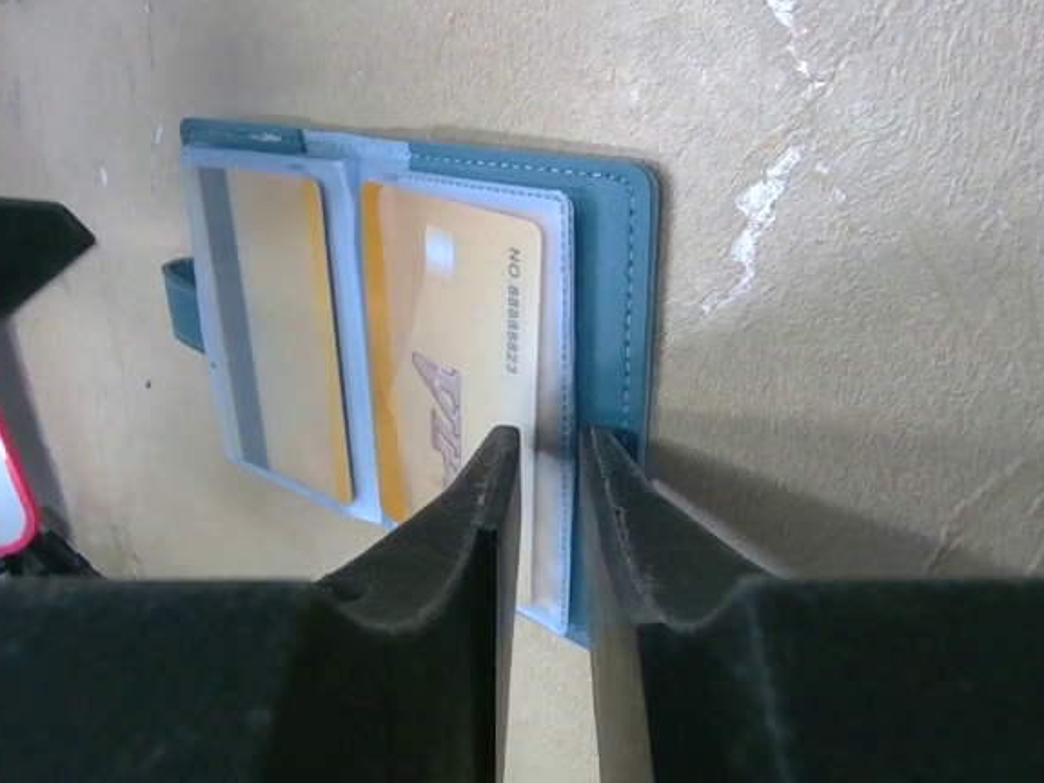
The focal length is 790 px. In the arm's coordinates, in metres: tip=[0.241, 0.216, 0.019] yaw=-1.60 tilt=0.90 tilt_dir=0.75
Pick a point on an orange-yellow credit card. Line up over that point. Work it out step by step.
Orange-yellow credit card: at (278, 202)
Where the gripper would land: (561, 435)
Error right in the picture ≈ -0.085 m
Error up in the picture ≈ 0.039 m
Picture right, in the arm's axes = (cos(yaw), sin(yaw)) = (cos(-1.60), sin(-1.60)) = (-0.029, -1.000)
Picture up, in the arm's axes = (-sin(yaw), cos(yaw)) = (1.000, -0.029)
Move = error right × picture right + error up × picture up = -0.085 × (-0.029, -1.000) + 0.039 × (1.000, -0.029) = (0.041, 0.084) m
Target = tip + move = (0.241, 0.216) + (0.041, 0.084) = (0.282, 0.300) m
Length of the move = √(0.041² + 0.084²) = 0.093 m
Lined up to begin with (within 0.02 m)? 0.093 ≥ 0.02, so no
